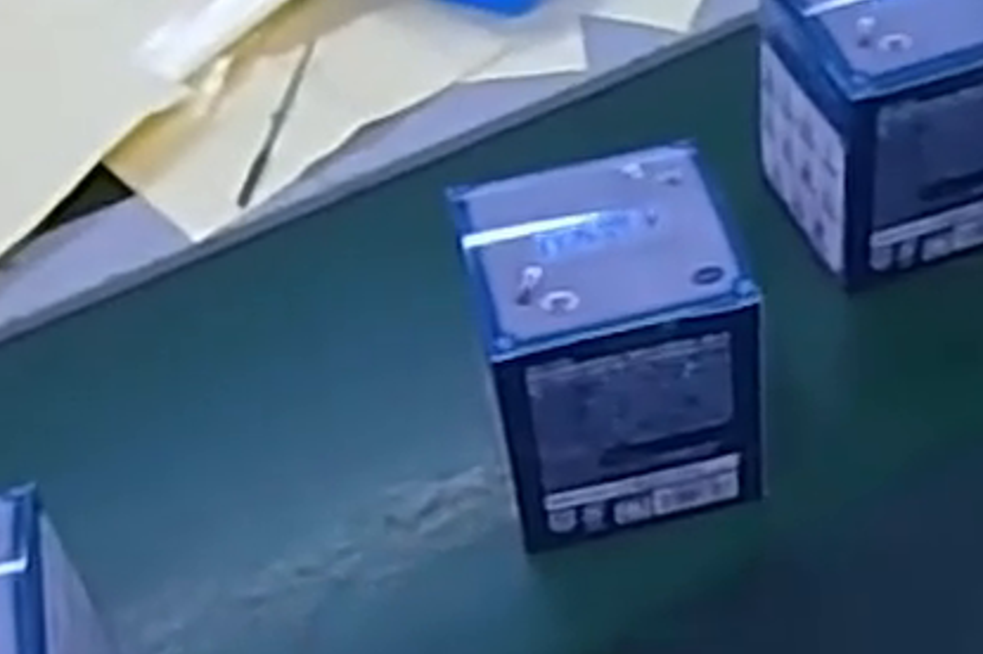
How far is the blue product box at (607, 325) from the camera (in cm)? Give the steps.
Opposite edges: (584, 163), (666, 522)
Real size ~ 11.9 cm
Apparent size = sqrt((666 - 584)**2 + (522 - 163)**2) = 368 px
Focal length ~ 1610 px
Distance from the camera = focal length * real size / apparent size = 1610 * 11.9 / 368 = 52.1 cm
